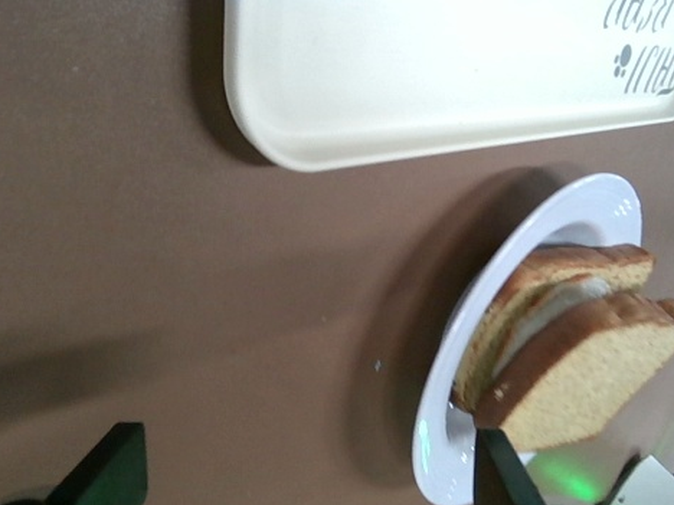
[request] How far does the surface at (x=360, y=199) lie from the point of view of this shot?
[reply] 23.0cm
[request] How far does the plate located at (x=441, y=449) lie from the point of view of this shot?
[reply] 30.3cm
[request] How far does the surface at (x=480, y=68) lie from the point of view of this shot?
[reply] 24.5cm
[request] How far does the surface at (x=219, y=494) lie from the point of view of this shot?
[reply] 24.5cm
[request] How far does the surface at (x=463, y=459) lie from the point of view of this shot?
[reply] 33.5cm
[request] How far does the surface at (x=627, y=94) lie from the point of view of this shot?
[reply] 34.6cm
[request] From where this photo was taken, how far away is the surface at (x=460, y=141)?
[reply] 24.3cm
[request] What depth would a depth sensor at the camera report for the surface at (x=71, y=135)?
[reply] 15.0cm
